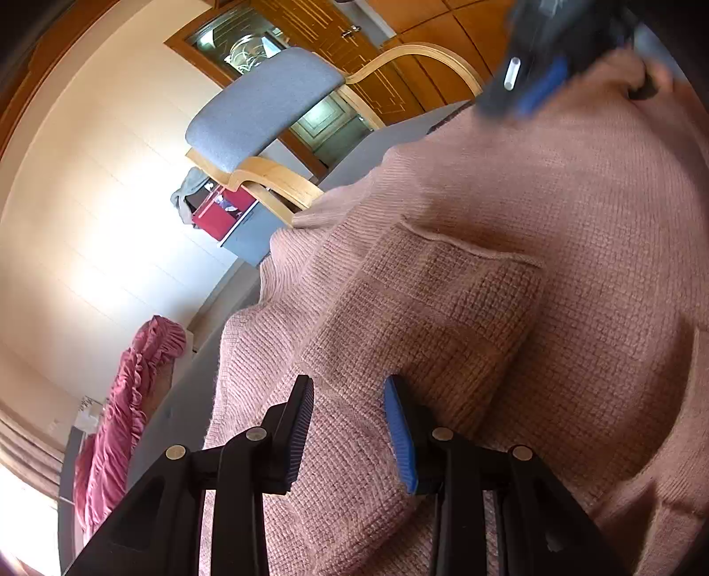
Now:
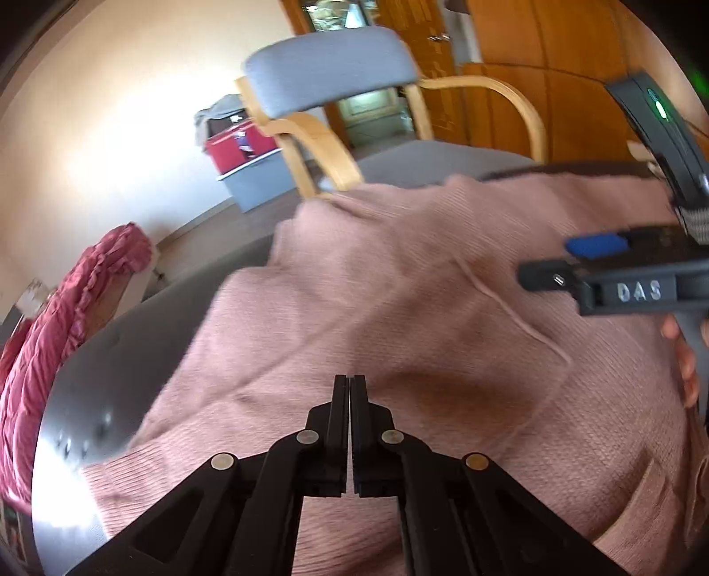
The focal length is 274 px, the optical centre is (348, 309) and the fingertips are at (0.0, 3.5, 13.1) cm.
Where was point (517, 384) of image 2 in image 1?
[486, 310]
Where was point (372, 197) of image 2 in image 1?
[326, 206]
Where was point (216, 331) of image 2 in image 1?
[229, 375]
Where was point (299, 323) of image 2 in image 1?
[289, 341]
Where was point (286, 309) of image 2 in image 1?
[276, 333]
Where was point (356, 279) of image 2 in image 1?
[324, 283]
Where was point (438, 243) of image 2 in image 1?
[385, 216]
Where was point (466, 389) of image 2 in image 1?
[436, 336]
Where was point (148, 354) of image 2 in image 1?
[192, 418]
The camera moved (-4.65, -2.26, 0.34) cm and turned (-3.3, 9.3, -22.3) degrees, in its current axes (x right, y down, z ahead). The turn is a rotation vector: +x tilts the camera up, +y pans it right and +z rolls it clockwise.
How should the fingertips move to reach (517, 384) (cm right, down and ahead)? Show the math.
Same point in image 1: (486, 310)
Lens distortion: too large to triangulate
Depth ~ 12.1 cm
Right of the camera ~ 9.0 cm
Down from the camera ~ 3.9 cm
Offset = (right, down, depth) - fingertips = (9.0, 3.9, 12.1) - (0.0, 3.5, 13.1) = (9.0, 0.4, -1.0) cm
If I closed now, would that point be between the fingertips? no
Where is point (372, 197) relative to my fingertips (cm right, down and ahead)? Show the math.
Same point in image 1: (326, 206)
Lens distortion: small
Without the rotation = (326, 206) rotated by (3.3, -9.3, 22.3) degrees = (326, 177)
Parallax in x = 326 - 372 = -46 px
Pixels from centre = 326 - 348 = -22 px
Depth = (focal length * move right - pixels from centre * move ahead) / parallax = (274 * (-4.65) - (-22) * 0.34) / (-46) = (-1274.1 - (-7.48)) / (-46) = -1266.62 / (-46) = 27.5 cm
Right of the camera ~ 2.5 cm
Down from the camera ~ -11.9 cm
Offset = (right, down, depth) - fingertips = (2.5, -11.9, 27.5) - (0.0, 3.5, 13.1) = (2.5, -15.4, 14.4) cm
If I closed now, would that point be between the fingertips? no
